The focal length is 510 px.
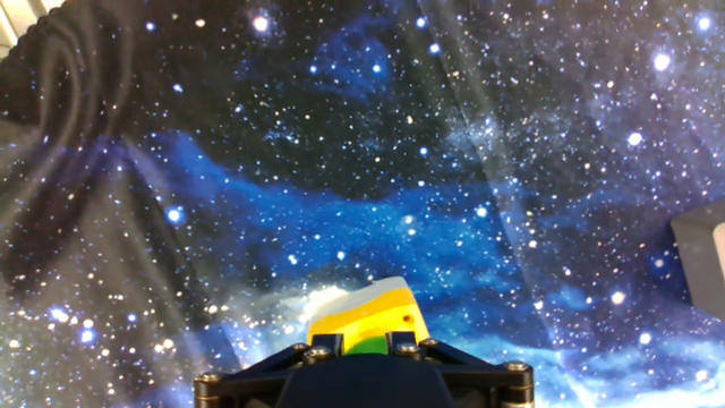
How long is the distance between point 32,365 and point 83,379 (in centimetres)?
3.6

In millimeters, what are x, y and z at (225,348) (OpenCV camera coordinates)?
(-99, 96, 360)

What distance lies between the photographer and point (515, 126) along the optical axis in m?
0.35

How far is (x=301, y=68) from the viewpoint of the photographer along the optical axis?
0.34m

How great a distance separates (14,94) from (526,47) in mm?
334

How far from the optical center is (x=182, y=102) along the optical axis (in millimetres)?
335

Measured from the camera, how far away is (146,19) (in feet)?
1.07

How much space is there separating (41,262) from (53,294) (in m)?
0.02

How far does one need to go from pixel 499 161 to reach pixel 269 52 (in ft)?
0.56

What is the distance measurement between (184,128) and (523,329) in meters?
0.28

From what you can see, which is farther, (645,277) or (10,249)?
(645,277)

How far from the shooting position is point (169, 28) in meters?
0.33

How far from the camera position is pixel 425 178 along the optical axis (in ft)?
1.16

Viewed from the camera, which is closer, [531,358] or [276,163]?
[276,163]

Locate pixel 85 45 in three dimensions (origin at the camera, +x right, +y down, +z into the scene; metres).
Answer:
(-0.178, -0.105, 0.325)

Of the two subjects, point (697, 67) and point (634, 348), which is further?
point (634, 348)

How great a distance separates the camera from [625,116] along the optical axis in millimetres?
353

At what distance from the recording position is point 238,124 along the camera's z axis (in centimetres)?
33.9

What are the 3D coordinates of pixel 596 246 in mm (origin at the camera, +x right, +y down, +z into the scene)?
(163, 25, 366)

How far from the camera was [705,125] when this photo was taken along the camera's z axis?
35.7cm
